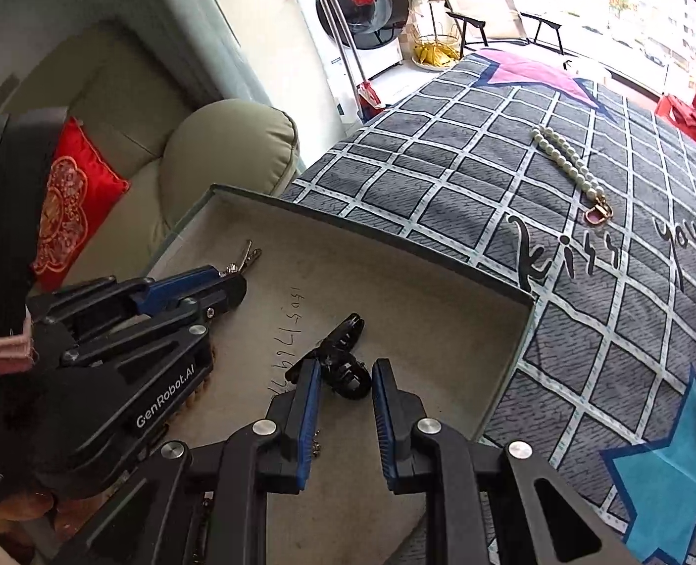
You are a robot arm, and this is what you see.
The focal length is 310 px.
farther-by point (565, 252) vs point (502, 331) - 0.023 m
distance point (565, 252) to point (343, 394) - 0.139 m
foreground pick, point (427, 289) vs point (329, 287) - point (427, 289)
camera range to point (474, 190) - 0.173 m
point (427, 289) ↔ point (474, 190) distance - 0.086 m
